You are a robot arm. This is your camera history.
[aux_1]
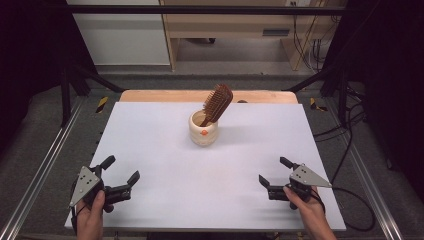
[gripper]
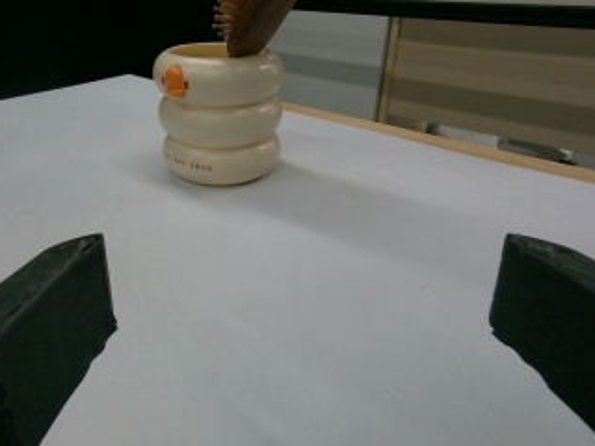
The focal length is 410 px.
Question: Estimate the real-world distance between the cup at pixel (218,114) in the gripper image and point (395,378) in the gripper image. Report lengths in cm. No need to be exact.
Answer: 21cm

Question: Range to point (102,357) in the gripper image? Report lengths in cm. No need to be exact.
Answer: 18cm

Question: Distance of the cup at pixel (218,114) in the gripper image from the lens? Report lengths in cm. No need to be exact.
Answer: 30cm

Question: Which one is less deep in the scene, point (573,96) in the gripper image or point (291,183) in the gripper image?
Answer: point (291,183) in the gripper image

